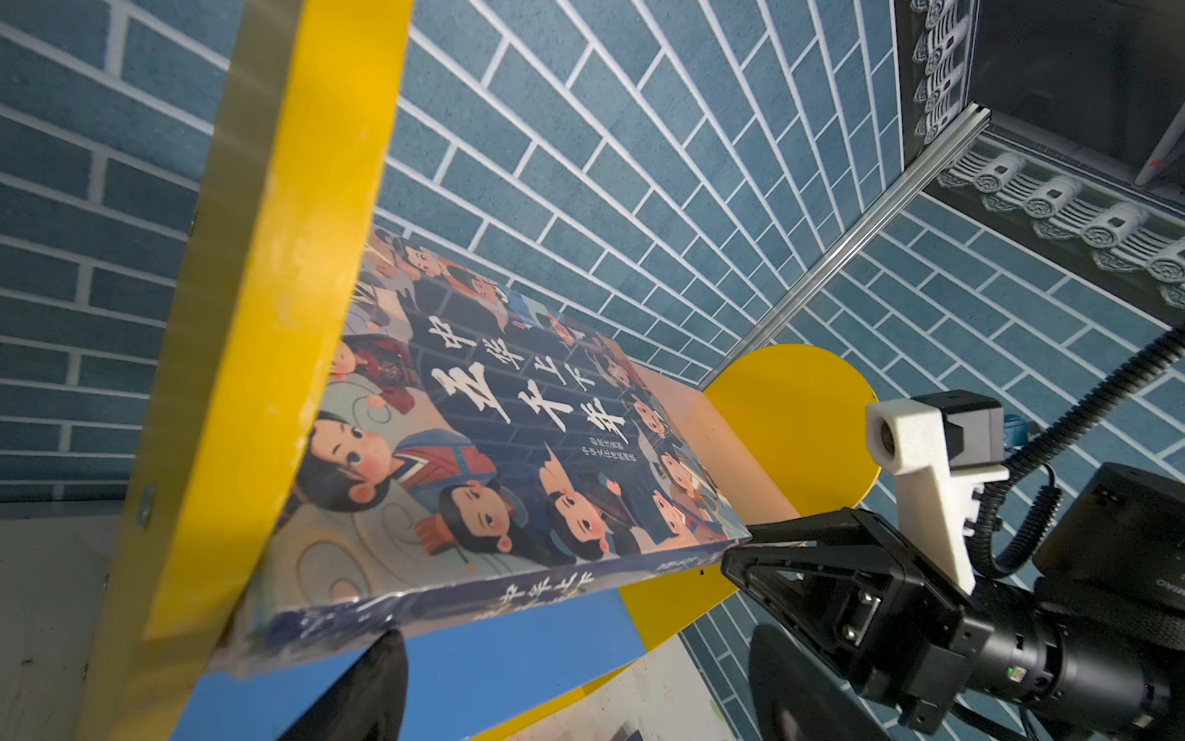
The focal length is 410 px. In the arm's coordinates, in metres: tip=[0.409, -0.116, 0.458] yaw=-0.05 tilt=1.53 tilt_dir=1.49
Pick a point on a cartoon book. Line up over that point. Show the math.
Cartoon book: at (500, 485)
Spot straight below the gripper: (547, 669)
Offset right in the picture ≈ -0.020 m
Offset up in the picture ≈ 0.049 m
Picture right, in the arm's axes = (cos(yaw), sin(yaw)) = (cos(-0.05), sin(-0.05)) = (0.999, -0.050)
Picture up, in the arm's axes = (-sin(yaw), cos(yaw)) = (0.050, 0.999)
Move = offset right × picture right + offset up × picture up = -0.020 × (0.999, -0.050) + 0.049 × (0.050, 0.999) = (-0.018, 0.050) m
New position = tip + move = (0.409, -0.116) + (-0.018, 0.050) = (0.391, -0.066) m
Length of the move = √((-0.018)² + 0.050²) = 0.053 m
Lined up to begin with (within 0.02 m)? 0.053 ≥ 0.02, so no
